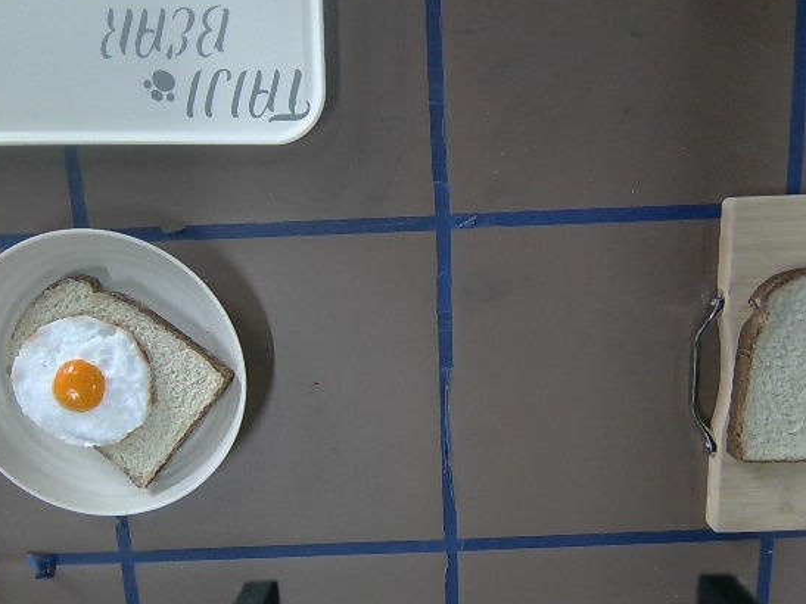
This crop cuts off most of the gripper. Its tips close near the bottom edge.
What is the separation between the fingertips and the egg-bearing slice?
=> About 15.2 inches
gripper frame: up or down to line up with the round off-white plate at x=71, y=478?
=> Down
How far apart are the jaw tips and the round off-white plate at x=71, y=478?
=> About 16.7 inches
